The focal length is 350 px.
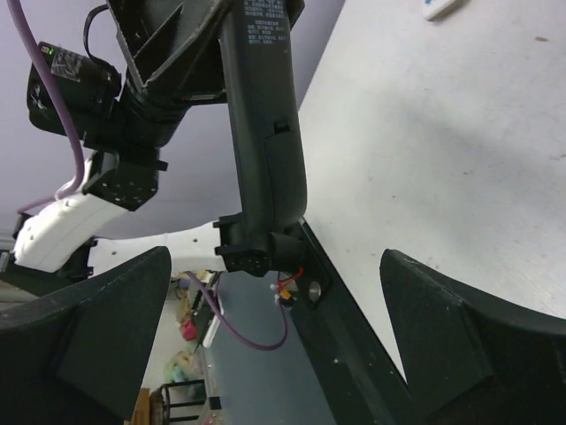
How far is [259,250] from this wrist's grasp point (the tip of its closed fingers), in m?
0.37

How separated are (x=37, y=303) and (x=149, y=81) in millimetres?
158

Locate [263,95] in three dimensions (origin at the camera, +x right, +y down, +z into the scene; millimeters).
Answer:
(-10, -64, 191)

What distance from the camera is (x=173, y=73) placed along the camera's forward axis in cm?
20.4

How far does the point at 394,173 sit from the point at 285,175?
0.28 m

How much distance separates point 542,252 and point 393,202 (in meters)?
0.18

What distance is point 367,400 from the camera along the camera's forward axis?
418mm

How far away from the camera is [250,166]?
197mm

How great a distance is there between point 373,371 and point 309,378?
14.2 centimetres

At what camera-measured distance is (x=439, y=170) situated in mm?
382

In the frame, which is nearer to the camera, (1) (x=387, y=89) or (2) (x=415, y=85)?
(2) (x=415, y=85)

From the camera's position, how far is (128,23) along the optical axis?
0.22 m

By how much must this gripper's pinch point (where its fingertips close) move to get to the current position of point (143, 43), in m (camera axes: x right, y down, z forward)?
(-0.084, -0.125, 0.070)

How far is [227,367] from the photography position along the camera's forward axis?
0.82m

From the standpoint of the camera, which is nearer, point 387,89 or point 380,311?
point 380,311

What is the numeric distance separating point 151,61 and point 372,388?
412mm

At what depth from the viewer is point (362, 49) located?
0.55 meters

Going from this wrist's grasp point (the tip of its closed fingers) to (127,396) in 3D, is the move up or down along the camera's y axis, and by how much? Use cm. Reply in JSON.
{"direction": "down", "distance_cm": 3.9}

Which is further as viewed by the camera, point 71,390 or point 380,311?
point 380,311

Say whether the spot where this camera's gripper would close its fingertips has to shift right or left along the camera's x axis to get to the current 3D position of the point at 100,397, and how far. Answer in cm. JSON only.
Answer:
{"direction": "left", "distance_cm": 4.5}

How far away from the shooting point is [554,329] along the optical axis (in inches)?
2.40

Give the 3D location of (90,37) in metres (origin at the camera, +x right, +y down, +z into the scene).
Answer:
(-0.318, -0.289, 0.574)

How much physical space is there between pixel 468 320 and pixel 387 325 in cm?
35.8

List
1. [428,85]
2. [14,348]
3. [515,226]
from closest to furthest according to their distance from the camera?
[14,348]
[515,226]
[428,85]

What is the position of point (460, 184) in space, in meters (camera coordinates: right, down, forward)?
(0.185, -0.027, 0.357)

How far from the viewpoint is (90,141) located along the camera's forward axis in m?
0.31

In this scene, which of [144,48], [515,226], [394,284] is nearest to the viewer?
[394,284]
